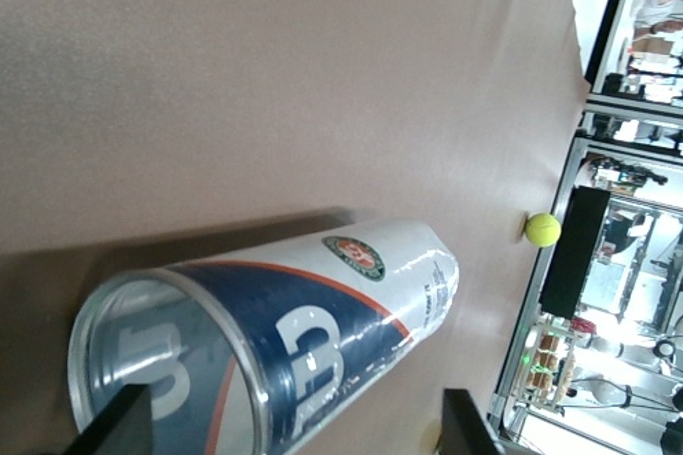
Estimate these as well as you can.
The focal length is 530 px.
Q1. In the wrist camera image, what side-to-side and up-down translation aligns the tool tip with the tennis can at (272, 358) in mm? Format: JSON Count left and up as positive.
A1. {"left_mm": 6, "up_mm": 24}

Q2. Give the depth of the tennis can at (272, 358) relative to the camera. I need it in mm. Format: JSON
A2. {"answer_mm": 152}

